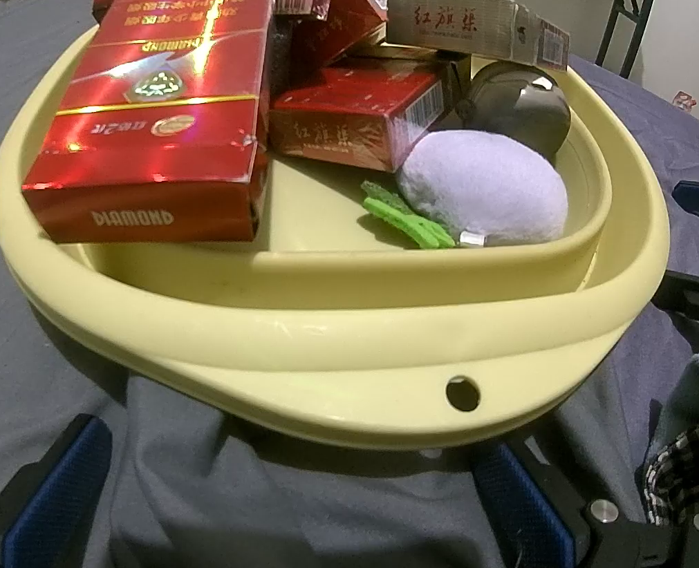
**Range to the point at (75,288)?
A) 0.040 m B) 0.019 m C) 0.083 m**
C)

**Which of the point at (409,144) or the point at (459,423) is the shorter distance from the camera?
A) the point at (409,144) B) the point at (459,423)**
B)

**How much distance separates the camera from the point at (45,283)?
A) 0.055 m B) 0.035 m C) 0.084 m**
C)

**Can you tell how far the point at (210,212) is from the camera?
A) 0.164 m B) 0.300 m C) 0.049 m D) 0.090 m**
D)

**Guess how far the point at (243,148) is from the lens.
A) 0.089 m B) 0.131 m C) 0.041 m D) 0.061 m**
A)

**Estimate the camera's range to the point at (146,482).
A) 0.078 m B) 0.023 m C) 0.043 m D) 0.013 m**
A)

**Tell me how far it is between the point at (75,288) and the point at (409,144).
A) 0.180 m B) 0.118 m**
B)

